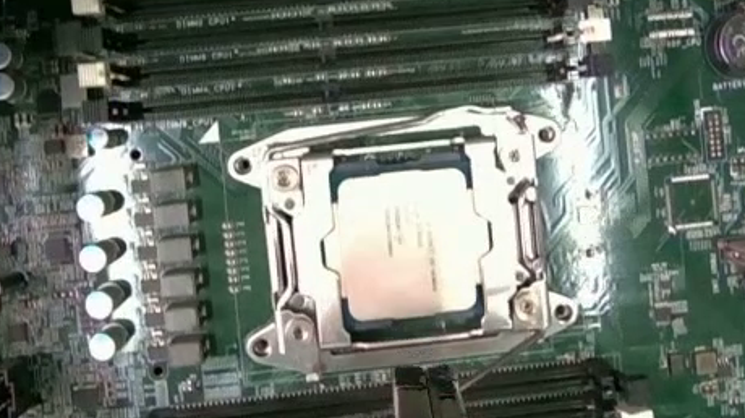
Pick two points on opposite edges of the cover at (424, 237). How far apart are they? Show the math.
Actual span ≈ 8.2 cm
Edges: (270, 256), (540, 224)
Span in the image = √((540 - 270)² + (256 - 224)²) = 272 px
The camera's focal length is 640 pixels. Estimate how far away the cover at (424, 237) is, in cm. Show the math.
Depth = focal length × actual span / span in the image = 640 × 8.2 / 272 = 19.3 cm
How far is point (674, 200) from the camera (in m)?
0.203
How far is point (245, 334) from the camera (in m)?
0.196
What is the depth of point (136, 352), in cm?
19.4
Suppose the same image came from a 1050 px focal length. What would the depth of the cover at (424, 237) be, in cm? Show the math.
Depth = focal length × actual span / span in the image = 1050 × 8.2 / 272 = 31.7 cm
